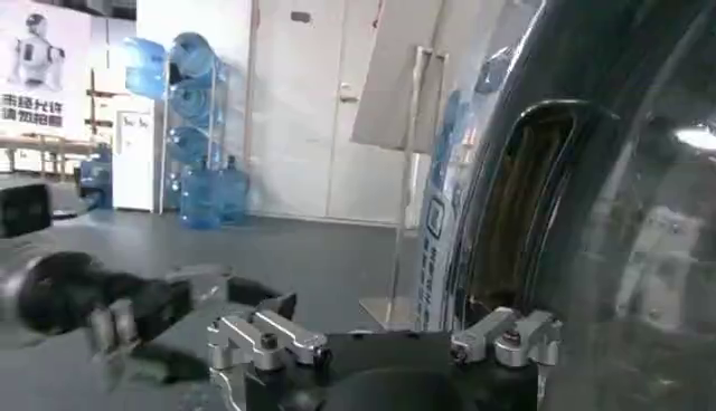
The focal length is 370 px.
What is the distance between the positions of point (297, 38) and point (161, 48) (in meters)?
1.159

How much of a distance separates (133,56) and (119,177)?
3.268 feet

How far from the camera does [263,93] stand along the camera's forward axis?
3376 mm

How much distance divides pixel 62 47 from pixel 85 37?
185 mm

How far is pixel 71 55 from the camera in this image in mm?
2865

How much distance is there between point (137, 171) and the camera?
119.93 inches

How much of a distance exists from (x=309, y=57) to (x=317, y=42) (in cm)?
15.1

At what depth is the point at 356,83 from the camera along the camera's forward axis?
341.9cm

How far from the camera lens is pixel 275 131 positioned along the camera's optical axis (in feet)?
11.192

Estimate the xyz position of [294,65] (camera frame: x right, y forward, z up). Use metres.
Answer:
(-0.609, 3.365, 1.348)

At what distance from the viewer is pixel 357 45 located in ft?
11.109

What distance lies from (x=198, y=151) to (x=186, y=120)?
0.282 m

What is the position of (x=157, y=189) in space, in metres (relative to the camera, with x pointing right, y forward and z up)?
(-1.720, 3.065, 0.184)

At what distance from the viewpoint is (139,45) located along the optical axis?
9.678ft

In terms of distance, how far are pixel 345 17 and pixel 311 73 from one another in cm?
59.9

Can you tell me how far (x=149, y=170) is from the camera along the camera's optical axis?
120.34 inches

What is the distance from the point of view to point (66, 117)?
2.911 meters

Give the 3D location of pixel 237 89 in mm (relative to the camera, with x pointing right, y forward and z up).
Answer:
(-1124, 3324, 1108)
